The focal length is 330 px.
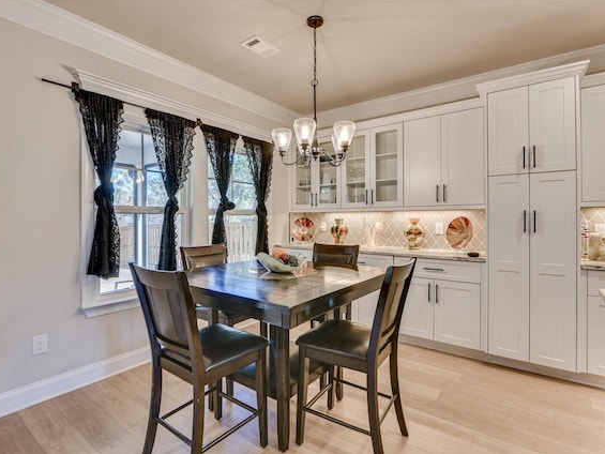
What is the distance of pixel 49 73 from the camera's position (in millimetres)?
2429

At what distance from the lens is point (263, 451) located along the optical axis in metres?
1.83

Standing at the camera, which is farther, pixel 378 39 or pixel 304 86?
pixel 304 86

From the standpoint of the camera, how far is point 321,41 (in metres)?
2.75

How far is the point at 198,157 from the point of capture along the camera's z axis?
135 inches

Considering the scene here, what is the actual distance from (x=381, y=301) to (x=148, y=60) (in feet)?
9.61

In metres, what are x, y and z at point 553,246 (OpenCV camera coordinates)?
(2.04, 0.16, 2.56)

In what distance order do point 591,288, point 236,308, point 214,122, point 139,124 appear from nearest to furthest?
point 236,308
point 591,288
point 139,124
point 214,122

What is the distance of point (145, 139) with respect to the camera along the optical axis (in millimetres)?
3109

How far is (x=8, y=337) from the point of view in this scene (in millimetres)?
2271

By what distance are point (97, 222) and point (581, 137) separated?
13.1ft

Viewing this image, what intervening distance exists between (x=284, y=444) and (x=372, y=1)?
9.40 ft

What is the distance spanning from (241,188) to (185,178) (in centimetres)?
88

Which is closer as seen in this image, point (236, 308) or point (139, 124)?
point (236, 308)

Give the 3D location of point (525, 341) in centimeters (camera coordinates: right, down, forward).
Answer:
(188, 96, 267)

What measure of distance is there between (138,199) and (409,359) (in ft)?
9.57

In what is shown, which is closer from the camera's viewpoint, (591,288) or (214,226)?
(591,288)

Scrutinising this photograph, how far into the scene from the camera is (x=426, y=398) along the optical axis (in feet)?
7.68

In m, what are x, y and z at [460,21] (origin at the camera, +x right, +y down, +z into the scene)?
(1.21, -1.57, 2.43)

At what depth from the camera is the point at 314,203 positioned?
436 centimetres

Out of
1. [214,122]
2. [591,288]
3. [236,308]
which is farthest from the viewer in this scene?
[214,122]

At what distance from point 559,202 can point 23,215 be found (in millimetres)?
3998

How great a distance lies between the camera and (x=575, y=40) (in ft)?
8.64
